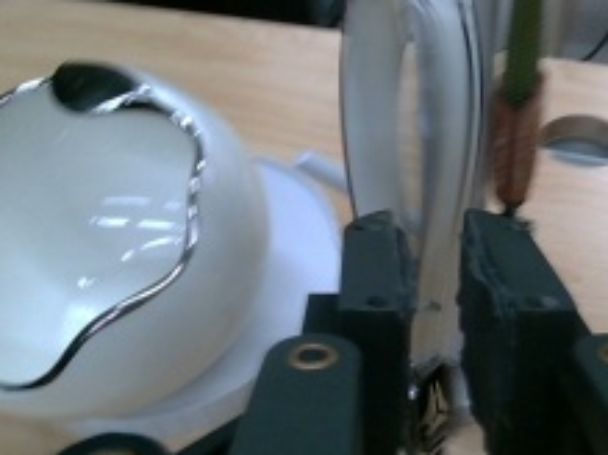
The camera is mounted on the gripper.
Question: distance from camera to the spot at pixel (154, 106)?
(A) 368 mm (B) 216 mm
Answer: (B)

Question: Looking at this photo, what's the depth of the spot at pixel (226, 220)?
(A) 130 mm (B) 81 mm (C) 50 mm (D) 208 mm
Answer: (D)

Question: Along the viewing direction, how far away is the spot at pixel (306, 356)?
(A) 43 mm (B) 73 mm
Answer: (B)

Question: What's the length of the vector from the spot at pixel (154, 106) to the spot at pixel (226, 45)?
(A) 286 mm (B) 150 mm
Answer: (A)

